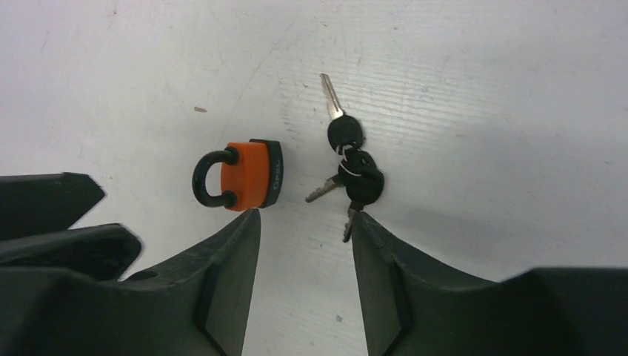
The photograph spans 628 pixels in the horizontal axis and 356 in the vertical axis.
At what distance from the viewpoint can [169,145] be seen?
0.267 m

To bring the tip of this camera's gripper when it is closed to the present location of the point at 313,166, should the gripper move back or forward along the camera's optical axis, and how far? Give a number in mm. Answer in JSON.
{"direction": "forward", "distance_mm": 68}

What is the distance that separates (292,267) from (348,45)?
0.155 meters

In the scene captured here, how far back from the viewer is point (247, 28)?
0.226 meters

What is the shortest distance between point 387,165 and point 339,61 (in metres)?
0.073

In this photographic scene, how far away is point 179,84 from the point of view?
0.839ft

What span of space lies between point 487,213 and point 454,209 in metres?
0.017

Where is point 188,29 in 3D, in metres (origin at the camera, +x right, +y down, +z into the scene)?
(-0.095, -0.114, 0.247)

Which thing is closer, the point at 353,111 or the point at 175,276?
the point at 175,276

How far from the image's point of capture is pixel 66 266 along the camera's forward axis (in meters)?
0.083

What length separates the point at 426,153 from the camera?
18.9 cm

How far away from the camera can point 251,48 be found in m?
0.227

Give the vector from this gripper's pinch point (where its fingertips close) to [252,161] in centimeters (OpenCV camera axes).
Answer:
(-3.3, -2.8, 4.6)

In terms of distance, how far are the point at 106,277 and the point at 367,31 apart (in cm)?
18.1

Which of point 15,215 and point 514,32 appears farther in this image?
point 514,32

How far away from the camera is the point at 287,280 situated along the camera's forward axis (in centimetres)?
23.5

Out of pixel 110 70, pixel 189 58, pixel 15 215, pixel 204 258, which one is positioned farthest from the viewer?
pixel 110 70

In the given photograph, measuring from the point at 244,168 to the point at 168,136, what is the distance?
0.372ft

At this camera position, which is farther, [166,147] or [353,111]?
[166,147]

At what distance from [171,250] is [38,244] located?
0.212 meters

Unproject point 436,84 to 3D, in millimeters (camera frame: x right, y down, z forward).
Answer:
(71, -53, 182)

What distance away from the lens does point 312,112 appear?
21.4 cm

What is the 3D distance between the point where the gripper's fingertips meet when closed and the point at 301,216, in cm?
7.7

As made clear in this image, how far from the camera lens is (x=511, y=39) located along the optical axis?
0.545 ft

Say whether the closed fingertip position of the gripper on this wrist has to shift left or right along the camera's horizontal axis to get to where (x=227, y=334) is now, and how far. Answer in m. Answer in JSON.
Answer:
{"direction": "left", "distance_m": 0.022}

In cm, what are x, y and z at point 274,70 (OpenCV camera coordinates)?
(-2.6, -7.4, 22.1)

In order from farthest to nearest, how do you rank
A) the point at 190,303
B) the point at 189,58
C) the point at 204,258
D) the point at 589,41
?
1. the point at 189,58
2. the point at 589,41
3. the point at 204,258
4. the point at 190,303
